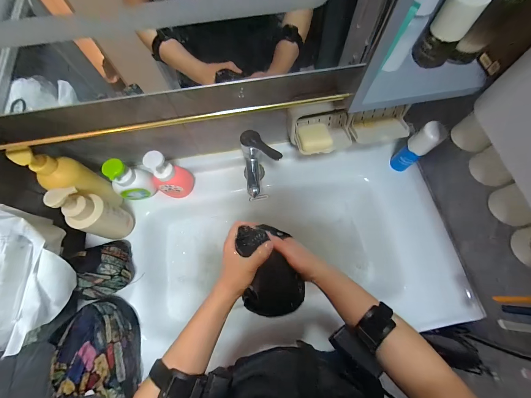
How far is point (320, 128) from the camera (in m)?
0.45
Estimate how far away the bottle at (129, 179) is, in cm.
55.5
